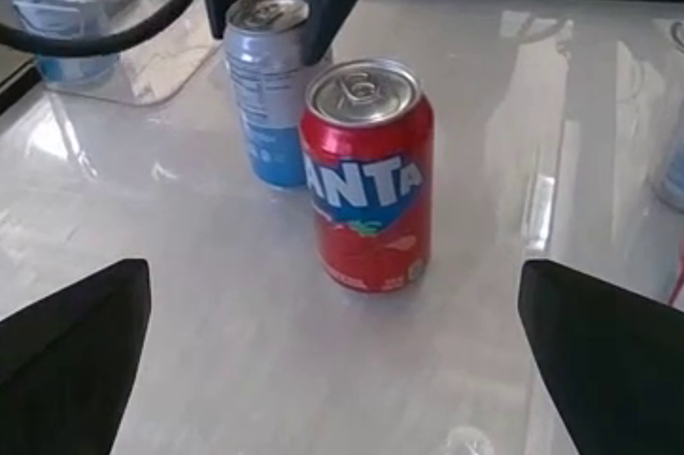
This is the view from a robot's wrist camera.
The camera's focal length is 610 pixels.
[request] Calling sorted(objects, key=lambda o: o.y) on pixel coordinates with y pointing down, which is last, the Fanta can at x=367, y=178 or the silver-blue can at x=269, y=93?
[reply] the Fanta can
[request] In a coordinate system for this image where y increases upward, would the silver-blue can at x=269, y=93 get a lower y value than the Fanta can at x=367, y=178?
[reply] no
